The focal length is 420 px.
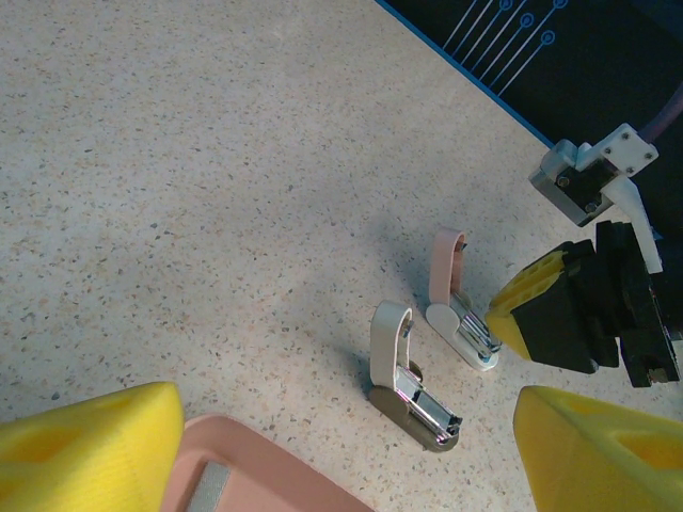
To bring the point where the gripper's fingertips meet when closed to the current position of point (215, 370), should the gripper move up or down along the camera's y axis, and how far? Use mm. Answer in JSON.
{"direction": "down", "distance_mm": 30}

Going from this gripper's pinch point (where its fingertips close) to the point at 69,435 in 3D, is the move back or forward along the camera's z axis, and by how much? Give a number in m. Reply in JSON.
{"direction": "back", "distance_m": 0.025}

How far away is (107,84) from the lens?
0.31 m

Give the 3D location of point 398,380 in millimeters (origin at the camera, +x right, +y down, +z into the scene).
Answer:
(33, 73, 243)

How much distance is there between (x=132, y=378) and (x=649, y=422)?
214mm

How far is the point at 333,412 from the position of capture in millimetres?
245

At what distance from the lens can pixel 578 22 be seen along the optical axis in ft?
1.73

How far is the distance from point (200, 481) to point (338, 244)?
0.592 ft

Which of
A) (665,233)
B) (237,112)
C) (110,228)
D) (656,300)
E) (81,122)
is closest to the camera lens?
(656,300)

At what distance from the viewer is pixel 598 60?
53.5 centimetres

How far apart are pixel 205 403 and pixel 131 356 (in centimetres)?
4.6

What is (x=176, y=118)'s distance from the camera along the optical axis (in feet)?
1.04

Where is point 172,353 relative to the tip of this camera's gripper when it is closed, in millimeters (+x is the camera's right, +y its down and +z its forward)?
(-93, 19, 132)

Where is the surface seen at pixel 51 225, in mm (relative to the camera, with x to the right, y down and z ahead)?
(-165, -17, 234)

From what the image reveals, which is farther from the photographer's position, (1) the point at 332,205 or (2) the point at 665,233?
(2) the point at 665,233

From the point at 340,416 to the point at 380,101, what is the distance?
0.34 metres

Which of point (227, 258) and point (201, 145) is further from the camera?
point (201, 145)

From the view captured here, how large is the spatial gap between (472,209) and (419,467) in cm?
25.8

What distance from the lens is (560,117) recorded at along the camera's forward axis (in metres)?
0.59

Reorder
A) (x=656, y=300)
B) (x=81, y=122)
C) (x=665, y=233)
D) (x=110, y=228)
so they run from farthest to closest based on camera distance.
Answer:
(x=665, y=233) → (x=81, y=122) → (x=110, y=228) → (x=656, y=300)

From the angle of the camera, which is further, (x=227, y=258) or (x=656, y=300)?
(x=227, y=258)

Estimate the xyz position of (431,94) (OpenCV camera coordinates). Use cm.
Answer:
(11.3, -20.2, 51.8)

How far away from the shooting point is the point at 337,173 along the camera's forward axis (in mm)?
361

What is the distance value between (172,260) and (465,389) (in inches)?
8.53

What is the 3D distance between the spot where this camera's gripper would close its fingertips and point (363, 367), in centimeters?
18.1

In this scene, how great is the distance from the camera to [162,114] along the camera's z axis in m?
0.32

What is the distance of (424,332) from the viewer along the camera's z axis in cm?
30.6
